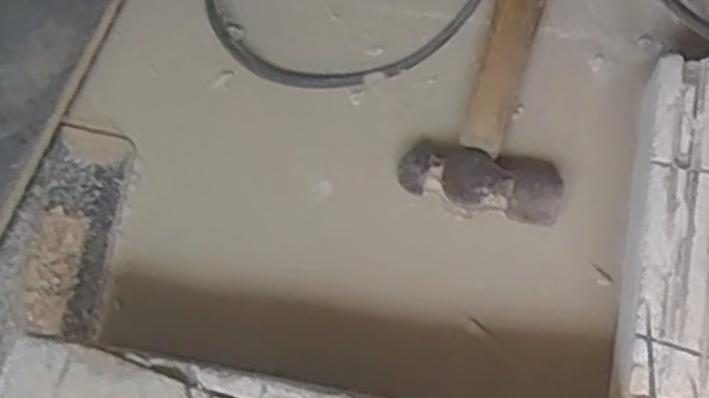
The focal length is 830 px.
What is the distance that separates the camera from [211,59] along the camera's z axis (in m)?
0.55

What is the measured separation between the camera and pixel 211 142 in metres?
0.54

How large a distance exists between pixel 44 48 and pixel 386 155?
22.5cm

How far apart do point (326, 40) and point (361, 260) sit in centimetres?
14.6

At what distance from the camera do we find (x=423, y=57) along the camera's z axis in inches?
20.85

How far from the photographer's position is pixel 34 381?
1.452 ft

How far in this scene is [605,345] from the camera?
0.48 meters

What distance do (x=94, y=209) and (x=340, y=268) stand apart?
0.16 m

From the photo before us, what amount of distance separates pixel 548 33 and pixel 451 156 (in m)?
0.11

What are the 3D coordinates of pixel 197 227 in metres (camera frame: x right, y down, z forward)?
(-0.096, 0.017, 0.526)

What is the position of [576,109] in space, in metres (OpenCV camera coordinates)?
(0.138, -0.056, 0.506)

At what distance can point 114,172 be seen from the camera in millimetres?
536

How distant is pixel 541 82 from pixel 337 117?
0.13m

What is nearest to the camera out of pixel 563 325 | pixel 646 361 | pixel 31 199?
pixel 646 361

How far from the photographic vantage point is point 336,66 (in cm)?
53.5

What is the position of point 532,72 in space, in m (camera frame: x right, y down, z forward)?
(0.114, -0.081, 0.521)

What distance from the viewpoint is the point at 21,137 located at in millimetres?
530

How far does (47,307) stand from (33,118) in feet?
0.38

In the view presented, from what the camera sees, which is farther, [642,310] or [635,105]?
[635,105]

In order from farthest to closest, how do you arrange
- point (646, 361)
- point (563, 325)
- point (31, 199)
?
point (31, 199) > point (563, 325) > point (646, 361)

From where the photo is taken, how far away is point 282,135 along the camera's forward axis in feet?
1.74

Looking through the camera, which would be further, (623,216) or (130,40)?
(130,40)

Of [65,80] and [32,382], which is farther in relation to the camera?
[65,80]
